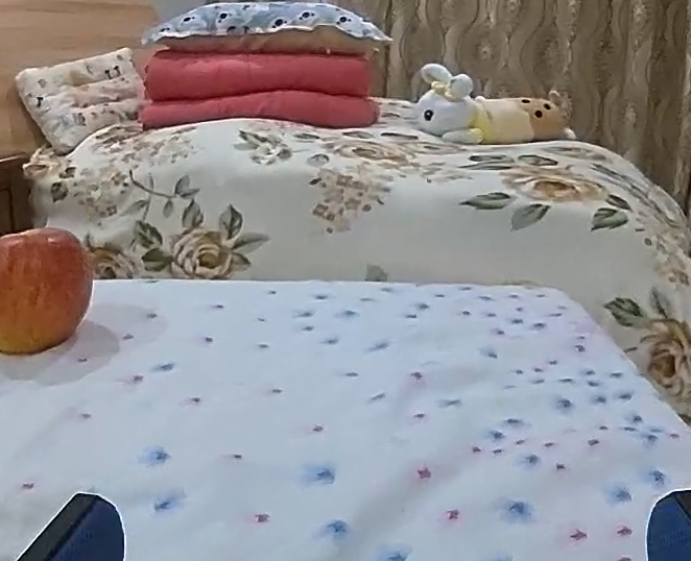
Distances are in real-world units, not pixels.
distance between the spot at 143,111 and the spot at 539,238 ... 100.5 cm.
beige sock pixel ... Not in view.
